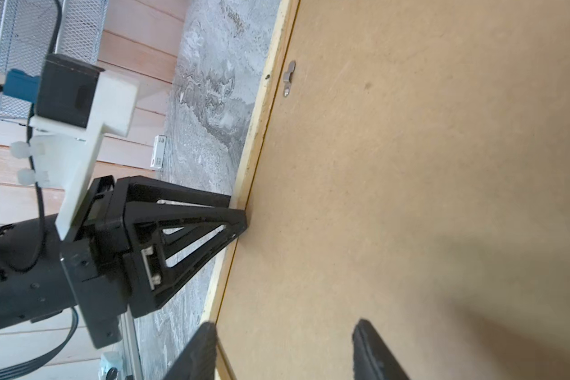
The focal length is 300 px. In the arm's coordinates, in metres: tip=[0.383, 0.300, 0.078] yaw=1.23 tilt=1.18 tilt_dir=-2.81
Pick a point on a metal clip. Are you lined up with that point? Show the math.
Metal clip: pixel (290, 70)
Spot straight below the gripper: (386, 323)
Offset right in the image ~ -0.057 m
Offset up in the image ~ 0.145 m
Image right, in the arm's axes = (cos(yaw), sin(yaw)) = (cos(1.23), sin(1.23)) = (0.334, 0.942)
Image up, in the arm's axes = (-sin(yaw), cos(yaw)) = (-0.942, 0.334)
Move = offset right * image right + offset up * image up = -0.057 * (0.334, 0.942) + 0.145 * (-0.942, 0.334) = (-0.156, -0.005) m
Target = tip + move = (0.383, 0.300) + (-0.156, -0.005) = (0.227, 0.295) m
Distance to move = sqrt((-0.156)**2 + (-0.005)**2) = 0.156 m
Lined up (within 0.02 m)? 0.156 >= 0.02, so no
